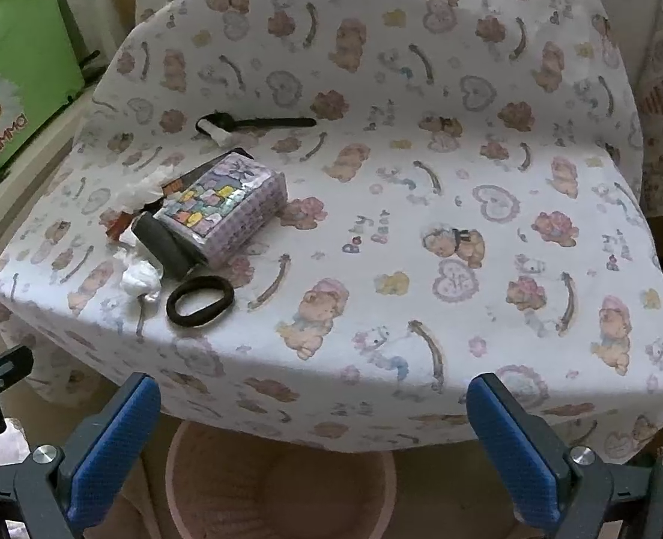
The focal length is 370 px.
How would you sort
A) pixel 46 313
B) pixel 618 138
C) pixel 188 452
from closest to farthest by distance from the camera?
pixel 46 313
pixel 618 138
pixel 188 452

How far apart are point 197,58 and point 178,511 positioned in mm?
457

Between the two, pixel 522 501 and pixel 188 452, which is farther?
pixel 188 452

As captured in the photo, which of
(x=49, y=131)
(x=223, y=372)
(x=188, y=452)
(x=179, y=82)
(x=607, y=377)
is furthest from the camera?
(x=49, y=131)

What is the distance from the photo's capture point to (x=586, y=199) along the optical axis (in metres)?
0.220

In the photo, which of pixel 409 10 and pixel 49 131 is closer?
pixel 409 10

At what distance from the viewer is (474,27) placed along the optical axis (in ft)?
0.736

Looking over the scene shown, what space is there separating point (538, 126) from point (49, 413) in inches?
28.80

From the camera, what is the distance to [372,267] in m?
0.209

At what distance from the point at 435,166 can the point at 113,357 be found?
289 millimetres

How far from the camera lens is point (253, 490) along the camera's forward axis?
19.14 inches

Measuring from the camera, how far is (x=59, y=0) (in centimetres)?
37.2

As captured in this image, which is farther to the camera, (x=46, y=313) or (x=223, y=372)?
(x=46, y=313)

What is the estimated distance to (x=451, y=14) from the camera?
0.221 meters

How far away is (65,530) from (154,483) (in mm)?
631

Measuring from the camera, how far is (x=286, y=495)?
485 mm

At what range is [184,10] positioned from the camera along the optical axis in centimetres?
24.8

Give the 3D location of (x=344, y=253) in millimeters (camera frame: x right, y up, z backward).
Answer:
(8, 10, -218)

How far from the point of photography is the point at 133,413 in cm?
8.4

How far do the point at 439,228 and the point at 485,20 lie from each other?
0.176 m

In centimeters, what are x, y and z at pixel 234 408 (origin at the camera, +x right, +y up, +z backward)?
(-7.3, -10.6, -25.9)

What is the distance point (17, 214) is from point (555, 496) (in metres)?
0.568

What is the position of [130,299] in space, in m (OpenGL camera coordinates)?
(-0.132, -0.020, -0.215)
